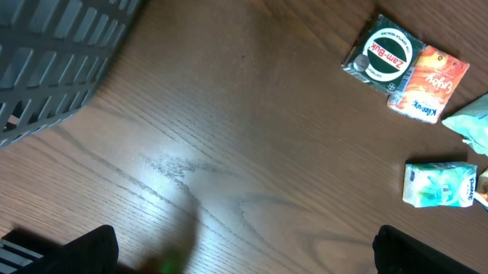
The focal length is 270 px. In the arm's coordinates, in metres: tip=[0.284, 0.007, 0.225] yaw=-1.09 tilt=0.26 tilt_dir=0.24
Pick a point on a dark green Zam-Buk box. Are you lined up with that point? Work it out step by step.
Dark green Zam-Buk box: at (386, 50)
Spot straight below the gripper: (230, 136)
Offset right in the image ≈ 0.169 m
Offset up in the image ≈ 0.100 m
Image right, in the arm's axes = (cos(yaw), sin(yaw)) = (cos(-1.09), sin(-1.09)) = (0.462, -0.887)
Image up, in the arm's axes = (-sin(yaw), cos(yaw)) = (0.887, 0.462)
Move = offset right × image right + offset up × image up = 0.169 × (0.462, -0.887) + 0.100 × (0.887, 0.462) = (0.167, -0.104) m
Target = tip + move = (0.284, 0.007) + (0.167, -0.104) = (0.451, -0.097) m
Length of the move = √(0.167² + (-0.104)²) = 0.197 m
Lined up (within 0.02 m)? 0.197 ≥ 0.02, so no
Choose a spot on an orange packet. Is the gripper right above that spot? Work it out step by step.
Orange packet: at (420, 99)
Spot straight below the gripper: (230, 136)
Offset right in the image ≈ 0.211 m
Offset up in the image ≈ 0.048 m
Image right, in the arm's axes = (cos(yaw), sin(yaw)) = (cos(-1.09), sin(-1.09)) = (0.462, -0.887)
Image up, in the arm's axes = (-sin(yaw), cos(yaw)) = (0.887, 0.462)
Move = offset right × image right + offset up × image up = 0.211 × (0.462, -0.887) + 0.048 × (0.887, 0.462) = (0.140, -0.165) m
Target = tip + move = (0.284, 0.007) + (0.140, -0.165) = (0.424, -0.158) m
Length of the move = √(0.140² + (-0.165)²) = 0.216 m
Lined up (within 0.02 m)? 0.216 ≥ 0.02, so no
